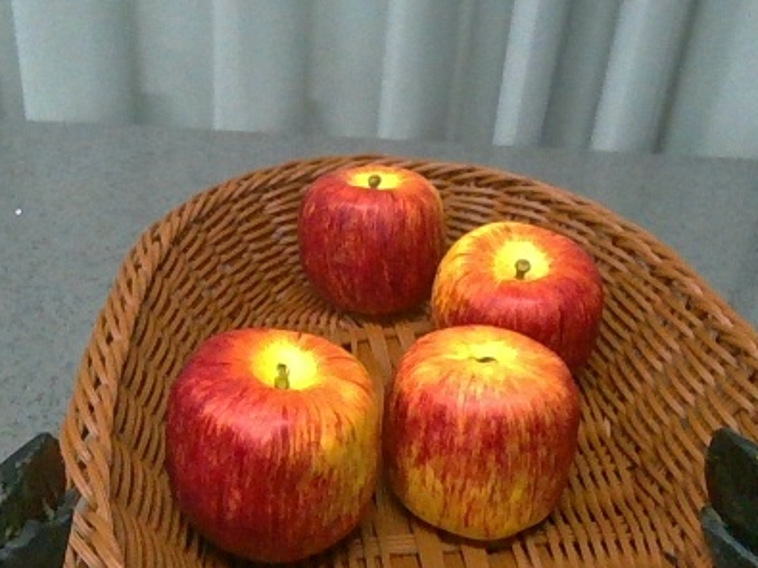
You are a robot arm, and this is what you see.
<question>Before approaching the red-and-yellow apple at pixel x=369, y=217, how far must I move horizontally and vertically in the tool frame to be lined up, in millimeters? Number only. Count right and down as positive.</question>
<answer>[21, 76]</answer>
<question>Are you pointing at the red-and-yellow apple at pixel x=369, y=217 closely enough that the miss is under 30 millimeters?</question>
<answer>no</answer>
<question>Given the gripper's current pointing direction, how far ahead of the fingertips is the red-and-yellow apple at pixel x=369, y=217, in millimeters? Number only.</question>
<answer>231</answer>
